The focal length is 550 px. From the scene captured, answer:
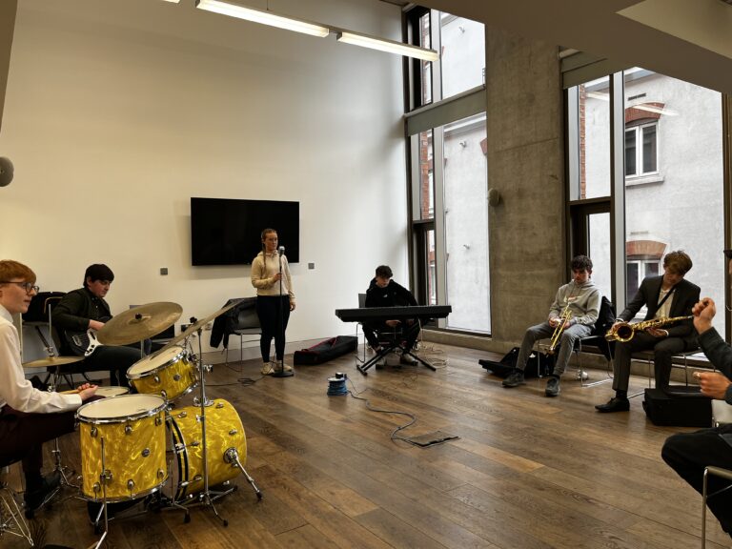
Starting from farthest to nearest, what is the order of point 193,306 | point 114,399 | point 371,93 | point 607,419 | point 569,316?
point 371,93 → point 193,306 → point 569,316 → point 607,419 → point 114,399

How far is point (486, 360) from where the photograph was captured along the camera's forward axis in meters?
6.23

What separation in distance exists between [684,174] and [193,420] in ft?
16.6

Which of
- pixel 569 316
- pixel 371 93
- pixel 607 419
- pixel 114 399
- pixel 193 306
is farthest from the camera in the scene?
pixel 371 93

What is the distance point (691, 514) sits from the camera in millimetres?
2648

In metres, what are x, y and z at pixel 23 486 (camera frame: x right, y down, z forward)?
(-2.05, 1.27, 3.31)

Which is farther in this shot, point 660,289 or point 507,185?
point 507,185

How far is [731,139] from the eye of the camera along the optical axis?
16.4 ft

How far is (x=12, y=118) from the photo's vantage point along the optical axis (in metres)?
5.79

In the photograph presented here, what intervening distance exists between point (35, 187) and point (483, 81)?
5.65 metres

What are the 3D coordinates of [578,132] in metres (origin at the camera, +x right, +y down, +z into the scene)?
(2.42, -1.63, 6.31)

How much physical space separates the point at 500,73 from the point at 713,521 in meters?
5.73

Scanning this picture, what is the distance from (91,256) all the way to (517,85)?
5405 mm

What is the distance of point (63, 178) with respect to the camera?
6.07m

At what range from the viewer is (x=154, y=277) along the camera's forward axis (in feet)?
21.6

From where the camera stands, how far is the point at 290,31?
759cm

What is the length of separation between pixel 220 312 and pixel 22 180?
433 centimetres

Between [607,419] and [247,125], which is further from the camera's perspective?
[247,125]

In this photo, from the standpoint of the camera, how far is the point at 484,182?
7707 mm

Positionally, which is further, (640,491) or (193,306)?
(193,306)

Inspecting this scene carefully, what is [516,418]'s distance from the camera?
14.1 ft

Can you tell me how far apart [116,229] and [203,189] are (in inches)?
45.1

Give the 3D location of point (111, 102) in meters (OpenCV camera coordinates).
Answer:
(-2.94, -1.98, 6.37)
